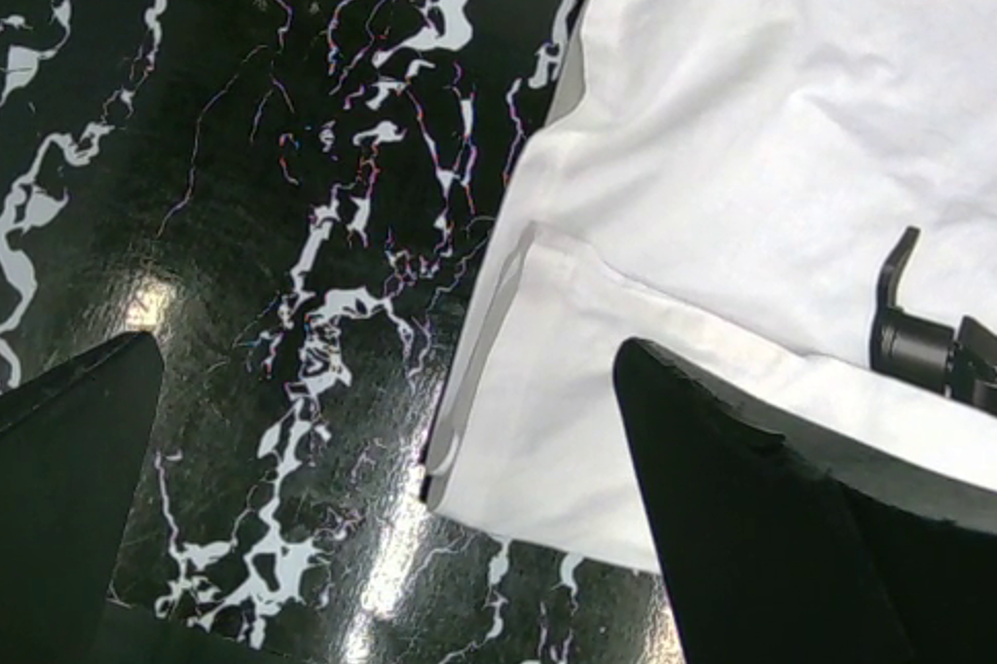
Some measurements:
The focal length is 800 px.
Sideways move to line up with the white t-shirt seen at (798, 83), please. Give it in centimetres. Something like 19.6 centimetres to the right.
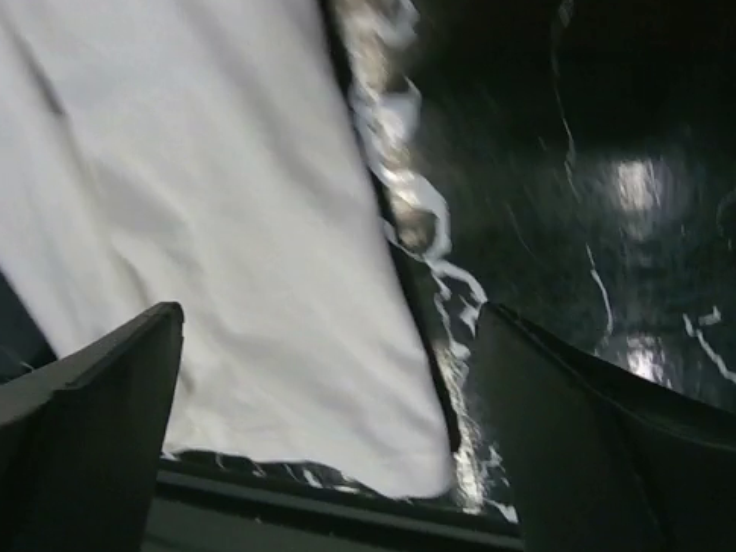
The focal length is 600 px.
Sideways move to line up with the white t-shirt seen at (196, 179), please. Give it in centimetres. Something like 5.4 centimetres to the left.
